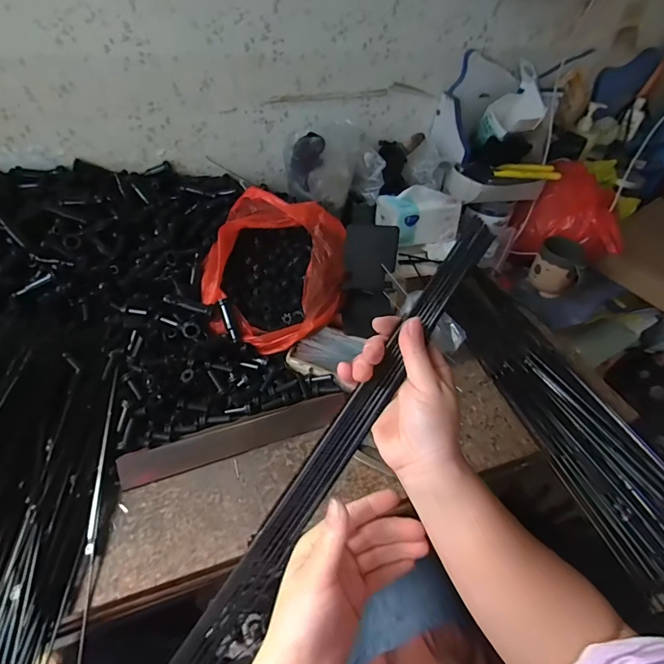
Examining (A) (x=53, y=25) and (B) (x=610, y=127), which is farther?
(B) (x=610, y=127)

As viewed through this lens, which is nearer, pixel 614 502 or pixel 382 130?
pixel 614 502

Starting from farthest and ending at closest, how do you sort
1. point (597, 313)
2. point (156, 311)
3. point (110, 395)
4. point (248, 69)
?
point (597, 313) → point (248, 69) → point (156, 311) → point (110, 395)

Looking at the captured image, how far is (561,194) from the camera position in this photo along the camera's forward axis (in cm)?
86.0

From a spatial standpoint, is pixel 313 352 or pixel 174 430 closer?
pixel 174 430

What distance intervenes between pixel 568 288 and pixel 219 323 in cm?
68.4

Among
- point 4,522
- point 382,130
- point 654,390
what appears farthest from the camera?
point 654,390

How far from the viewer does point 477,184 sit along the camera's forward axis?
810mm

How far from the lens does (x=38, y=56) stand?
1.920ft

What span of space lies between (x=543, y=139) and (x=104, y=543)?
102.6cm

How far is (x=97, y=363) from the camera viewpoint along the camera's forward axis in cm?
52.5

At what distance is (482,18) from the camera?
2.599 ft

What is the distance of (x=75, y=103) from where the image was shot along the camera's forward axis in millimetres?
642

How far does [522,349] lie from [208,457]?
489mm

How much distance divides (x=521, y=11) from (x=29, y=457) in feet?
3.635

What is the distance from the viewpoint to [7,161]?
666mm

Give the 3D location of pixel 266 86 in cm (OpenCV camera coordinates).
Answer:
(-12.2, -45.7, 73.5)

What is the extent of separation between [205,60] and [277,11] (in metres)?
0.145

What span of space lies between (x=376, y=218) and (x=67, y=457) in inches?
26.29

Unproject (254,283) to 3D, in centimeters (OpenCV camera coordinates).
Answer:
(-12.4, -7.7, 64.3)

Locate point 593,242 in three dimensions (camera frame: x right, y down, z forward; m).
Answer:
(0.542, -0.190, 0.881)

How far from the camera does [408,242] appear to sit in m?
0.814

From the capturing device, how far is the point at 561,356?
0.685 metres
